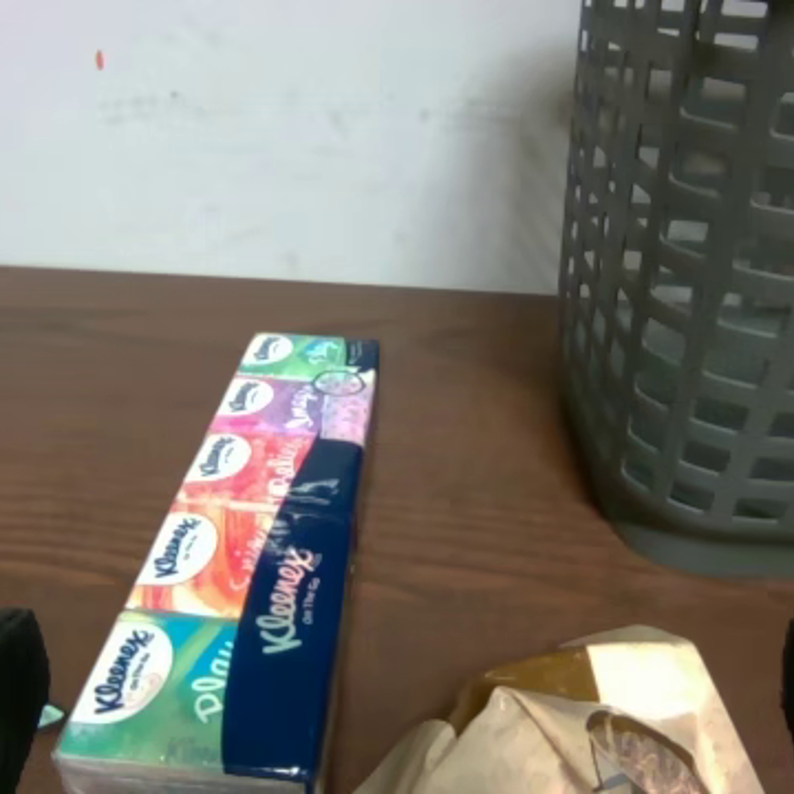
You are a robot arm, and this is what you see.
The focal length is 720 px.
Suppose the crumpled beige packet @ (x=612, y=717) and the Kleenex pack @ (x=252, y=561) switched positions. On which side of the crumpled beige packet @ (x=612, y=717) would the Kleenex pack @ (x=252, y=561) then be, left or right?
Right

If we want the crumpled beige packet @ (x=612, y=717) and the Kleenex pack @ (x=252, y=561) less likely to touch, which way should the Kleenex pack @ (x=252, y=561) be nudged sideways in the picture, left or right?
Left

